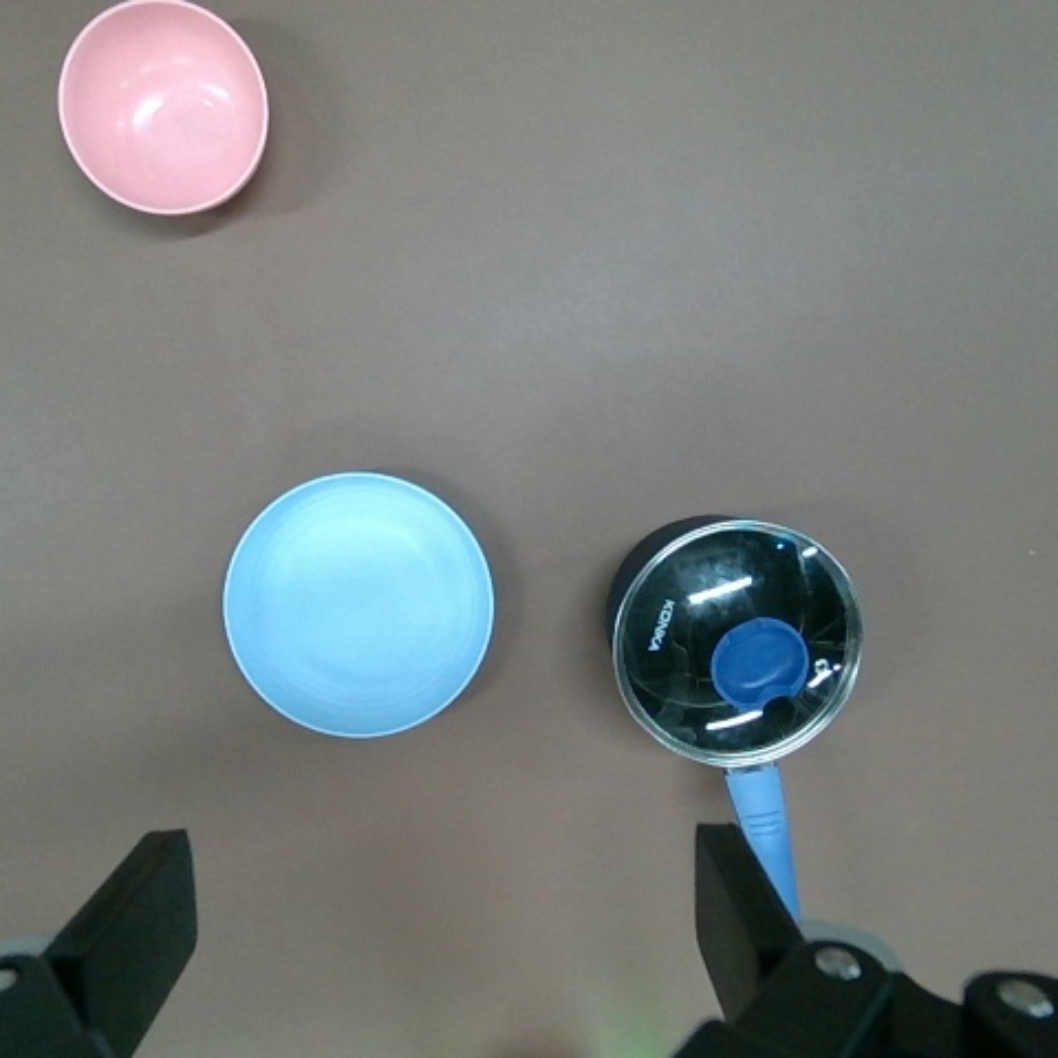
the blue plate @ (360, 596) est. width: 20 centimetres
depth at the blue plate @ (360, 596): 65 centimetres
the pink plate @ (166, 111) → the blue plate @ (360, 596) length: 37 centimetres
